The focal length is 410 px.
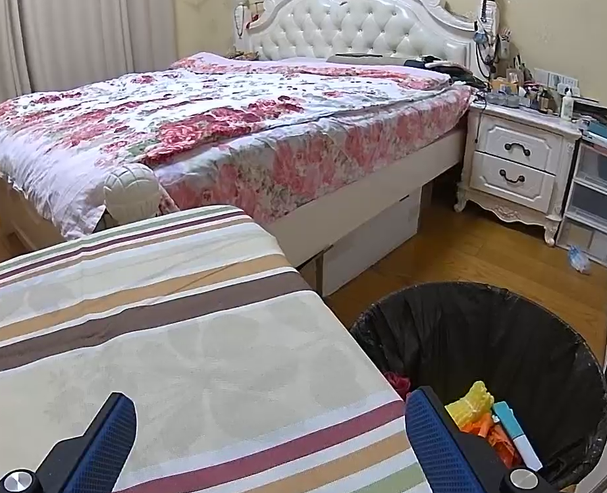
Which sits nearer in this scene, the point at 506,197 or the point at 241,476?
the point at 241,476

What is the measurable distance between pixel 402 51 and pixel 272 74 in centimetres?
82.9

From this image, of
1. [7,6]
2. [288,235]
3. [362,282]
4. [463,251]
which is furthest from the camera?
[7,6]

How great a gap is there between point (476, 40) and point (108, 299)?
85.19 inches

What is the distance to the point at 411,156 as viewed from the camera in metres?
1.392

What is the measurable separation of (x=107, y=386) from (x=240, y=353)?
91 millimetres

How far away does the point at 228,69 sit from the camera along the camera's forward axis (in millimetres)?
2168

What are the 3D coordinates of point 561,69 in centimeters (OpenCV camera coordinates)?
(134.9, -95.4, 163.9)

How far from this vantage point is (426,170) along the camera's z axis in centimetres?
156.7

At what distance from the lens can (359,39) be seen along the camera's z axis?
223.2cm

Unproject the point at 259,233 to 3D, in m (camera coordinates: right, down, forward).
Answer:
(-0.045, -0.013, 0.407)

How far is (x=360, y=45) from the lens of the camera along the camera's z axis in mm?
2235

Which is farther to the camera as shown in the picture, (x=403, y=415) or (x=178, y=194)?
(x=178, y=194)

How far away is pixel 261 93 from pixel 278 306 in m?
0.998

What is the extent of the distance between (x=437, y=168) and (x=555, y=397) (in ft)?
4.648

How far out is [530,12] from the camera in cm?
160.9

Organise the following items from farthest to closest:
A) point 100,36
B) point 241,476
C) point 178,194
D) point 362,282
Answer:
point 100,36 → point 362,282 → point 178,194 → point 241,476

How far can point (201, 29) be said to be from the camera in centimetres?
306.6

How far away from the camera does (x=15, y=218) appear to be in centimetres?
159.6

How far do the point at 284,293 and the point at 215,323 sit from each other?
2.40 inches

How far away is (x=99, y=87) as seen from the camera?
1884mm

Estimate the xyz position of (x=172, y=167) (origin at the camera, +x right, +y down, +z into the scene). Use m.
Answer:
(-0.229, -0.145, 0.686)
